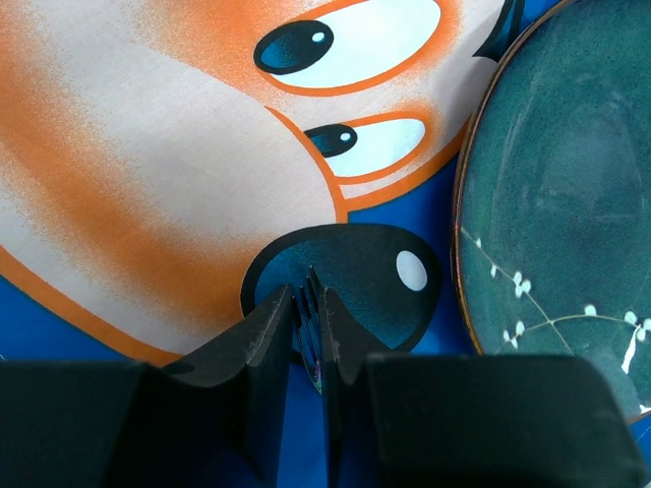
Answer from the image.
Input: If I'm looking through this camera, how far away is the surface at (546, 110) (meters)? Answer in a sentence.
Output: From the viewpoint of this photo, the surface at (546, 110) is 0.184 m away.
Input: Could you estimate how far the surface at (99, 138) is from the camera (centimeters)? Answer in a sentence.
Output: Seen from the camera, the surface at (99, 138) lies at a depth of 13.0 cm.
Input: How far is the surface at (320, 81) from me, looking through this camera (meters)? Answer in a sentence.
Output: Measured from the camera, the surface at (320, 81) is 0.154 m away.
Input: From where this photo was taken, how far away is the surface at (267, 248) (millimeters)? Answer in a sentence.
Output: The distance from the camera to the surface at (267, 248) is 152 mm.
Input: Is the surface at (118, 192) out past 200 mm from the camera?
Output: Nope
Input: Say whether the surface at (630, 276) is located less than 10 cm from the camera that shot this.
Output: Nope
